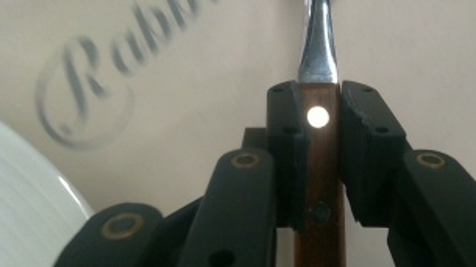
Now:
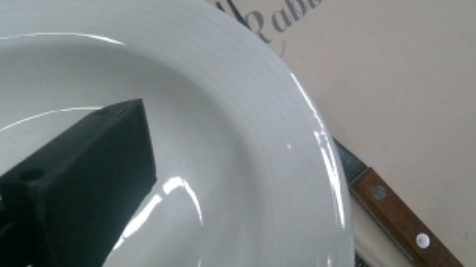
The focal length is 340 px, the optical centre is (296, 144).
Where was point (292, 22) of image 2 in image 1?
[146, 54]
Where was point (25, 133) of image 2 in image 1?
out of view
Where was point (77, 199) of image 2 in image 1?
on the gripper
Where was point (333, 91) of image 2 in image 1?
[207, 169]
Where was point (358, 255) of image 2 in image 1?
out of view
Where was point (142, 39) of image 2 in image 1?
out of view
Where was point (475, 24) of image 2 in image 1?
[428, 44]
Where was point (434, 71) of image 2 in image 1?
hidden
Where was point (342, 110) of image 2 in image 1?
hidden
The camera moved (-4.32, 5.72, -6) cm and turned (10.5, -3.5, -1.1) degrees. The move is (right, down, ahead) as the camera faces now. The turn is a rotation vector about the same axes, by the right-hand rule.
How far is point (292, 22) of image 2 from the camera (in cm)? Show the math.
In image 1: (146, 54)
Lens distortion: small
Corrected for the turn = (146, 54) rotated by (-10.5, 3.5, 1.1) degrees = (175, 117)
Shift in x = 175 - 292 = -117 px
Pixels from centre = 175 - 296 = -121 px
Depth = (focal length * move right - pixels from centre * move ahead) / shift = (340 * (-4.32) - (-121) * (-6)) / (-117) = (-1468.8 - 726) / (-117) = -2194.8 / (-117) = 18.8 cm
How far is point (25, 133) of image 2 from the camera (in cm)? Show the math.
In image 1: out of view, so can't triangulate
Depth by eye ≈ 14.1 cm
